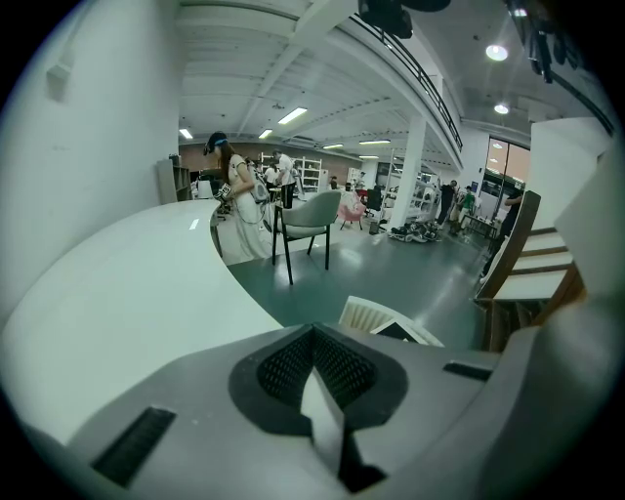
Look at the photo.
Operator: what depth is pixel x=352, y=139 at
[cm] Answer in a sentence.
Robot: Pixel x=352, y=139 sits 448.6 cm from the camera.
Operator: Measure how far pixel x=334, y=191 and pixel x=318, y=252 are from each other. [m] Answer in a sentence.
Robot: Going straight from pixel x=334, y=191 to pixel x=318, y=252 covers 0.943 m.
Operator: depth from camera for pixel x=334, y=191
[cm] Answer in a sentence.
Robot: The z-distance from the camera to pixel x=334, y=191 is 96.0 cm.
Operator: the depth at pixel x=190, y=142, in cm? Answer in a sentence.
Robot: The camera sees pixel x=190, y=142 at a depth of 347.0 cm.
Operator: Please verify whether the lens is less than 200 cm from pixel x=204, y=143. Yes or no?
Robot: No
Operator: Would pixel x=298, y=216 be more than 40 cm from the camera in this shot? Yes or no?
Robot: Yes
